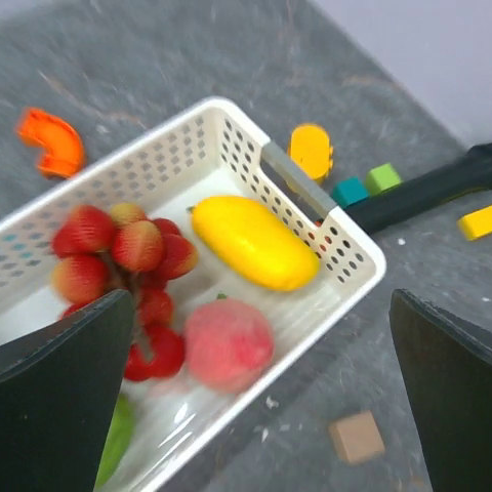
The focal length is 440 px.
With the yellow fruit at (x=247, y=236) as the fixed target, is the green apple moved down or up in the image?
A) down
B) up
B) up
Moving the yellow fruit at (x=247, y=236) toward the green apple: is that a move to the left or to the right in this view?
A) left
B) right
A) left
Can you tell me if the yellow fruit at (x=247, y=236) is too wide for a gripper that opens to 94 millimeters?
A) Yes
B) No
B) No
